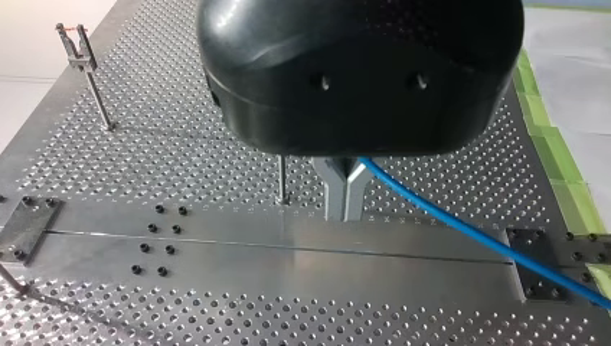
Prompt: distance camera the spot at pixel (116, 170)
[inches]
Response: Roughly 24.5 inches

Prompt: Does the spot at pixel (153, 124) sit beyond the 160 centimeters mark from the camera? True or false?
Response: False

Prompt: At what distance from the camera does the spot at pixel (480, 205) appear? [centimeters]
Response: Roughly 60.3 centimeters

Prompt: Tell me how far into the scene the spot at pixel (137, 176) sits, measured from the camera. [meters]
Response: Roughly 0.615 meters

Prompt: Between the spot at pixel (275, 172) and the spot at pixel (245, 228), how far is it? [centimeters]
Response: Roughly 10.4 centimeters

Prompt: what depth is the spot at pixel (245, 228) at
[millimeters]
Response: Roughly 566 millimeters

